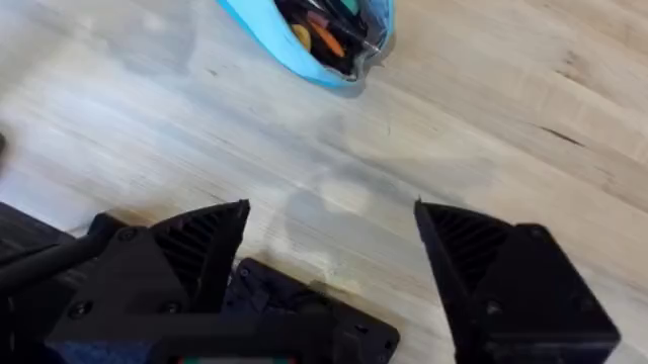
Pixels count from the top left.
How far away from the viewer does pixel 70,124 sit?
41.3 cm
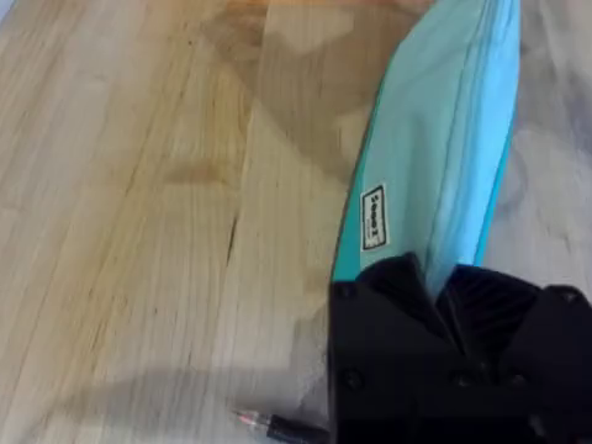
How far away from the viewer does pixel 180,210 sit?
27.2 cm
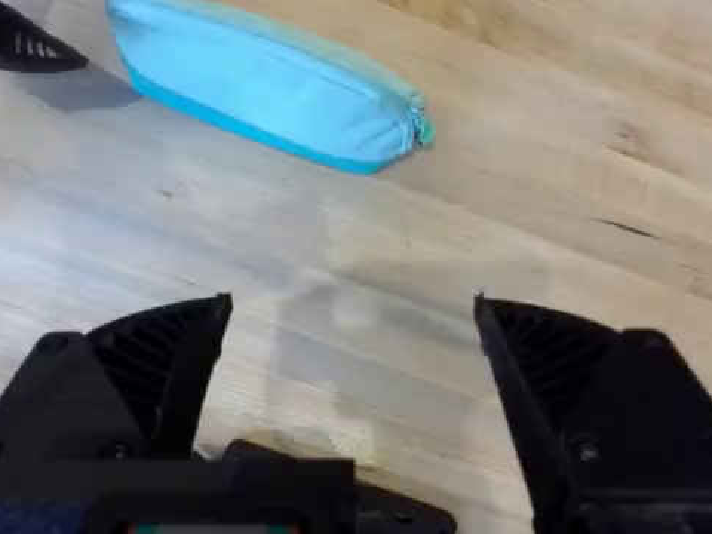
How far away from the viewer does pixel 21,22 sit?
34.3 cm
